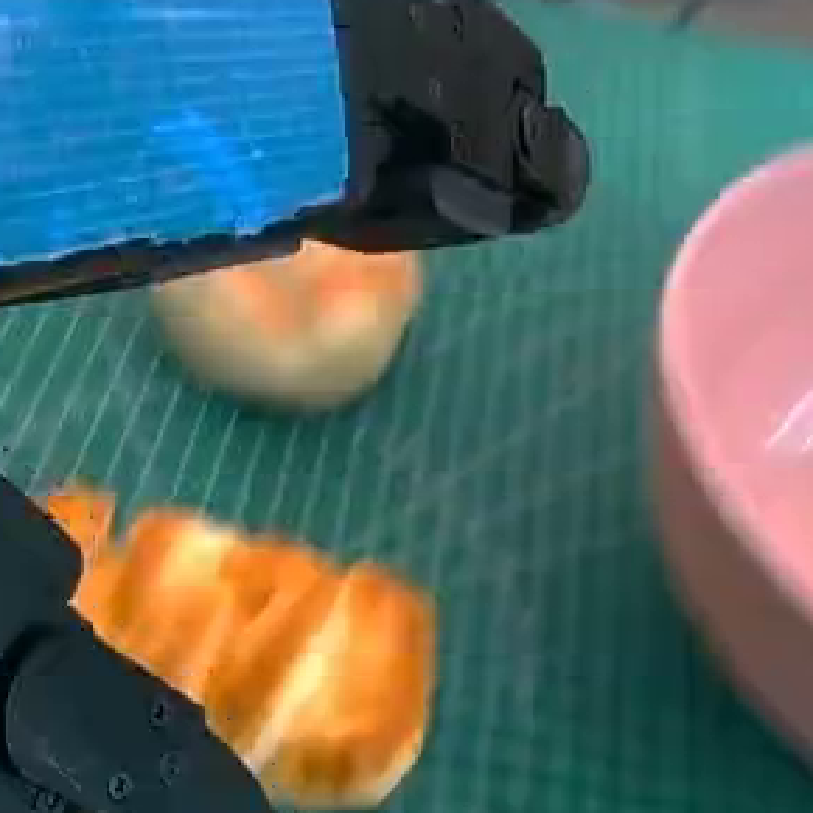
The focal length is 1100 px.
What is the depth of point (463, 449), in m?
0.33
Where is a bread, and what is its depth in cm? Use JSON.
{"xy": [295, 335], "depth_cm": 30.8}
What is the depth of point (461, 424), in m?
0.34
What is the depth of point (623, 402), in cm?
34.9
